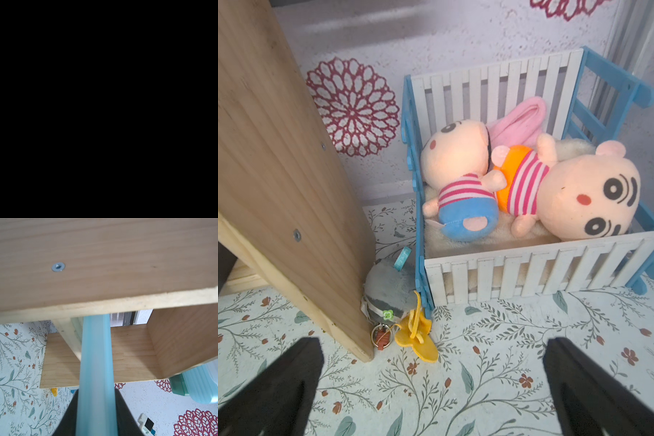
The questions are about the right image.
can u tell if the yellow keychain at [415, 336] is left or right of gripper left
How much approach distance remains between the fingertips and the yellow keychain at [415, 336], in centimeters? 14.8
